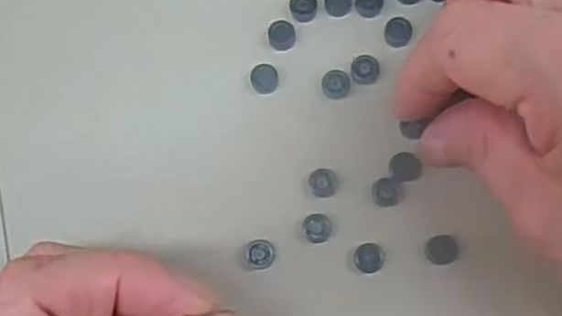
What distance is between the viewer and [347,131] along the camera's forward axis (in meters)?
0.226

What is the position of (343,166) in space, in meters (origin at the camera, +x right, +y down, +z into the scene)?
(0.020, 0.003, 0.225)

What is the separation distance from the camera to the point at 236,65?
0.765 feet

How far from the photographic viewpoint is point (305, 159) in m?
0.227

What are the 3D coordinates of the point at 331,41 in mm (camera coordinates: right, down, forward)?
(17, -39, 231)

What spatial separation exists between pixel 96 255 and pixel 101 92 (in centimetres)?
8.7

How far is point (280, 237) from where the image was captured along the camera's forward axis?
0.730 feet

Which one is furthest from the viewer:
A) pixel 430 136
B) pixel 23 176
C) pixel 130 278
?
pixel 23 176

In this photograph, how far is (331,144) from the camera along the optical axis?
0.227 meters

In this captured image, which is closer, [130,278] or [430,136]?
[130,278]

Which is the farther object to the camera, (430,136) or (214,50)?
(214,50)

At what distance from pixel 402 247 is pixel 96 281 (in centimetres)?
9.9

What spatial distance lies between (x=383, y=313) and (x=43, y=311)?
10.6cm

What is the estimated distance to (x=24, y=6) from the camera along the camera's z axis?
241 millimetres

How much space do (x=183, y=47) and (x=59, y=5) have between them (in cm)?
4.6

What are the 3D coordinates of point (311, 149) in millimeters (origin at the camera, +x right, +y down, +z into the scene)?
(10, -3, 227)

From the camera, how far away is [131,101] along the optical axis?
0.775 feet

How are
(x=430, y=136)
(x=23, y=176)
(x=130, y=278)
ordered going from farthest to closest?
(x=23, y=176) > (x=430, y=136) > (x=130, y=278)

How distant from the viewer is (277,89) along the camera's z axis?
0.231 m

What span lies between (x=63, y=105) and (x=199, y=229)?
0.208 feet

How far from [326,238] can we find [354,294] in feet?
0.064

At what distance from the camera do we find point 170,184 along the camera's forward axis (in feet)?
0.752

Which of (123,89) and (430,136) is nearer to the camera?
(430,136)
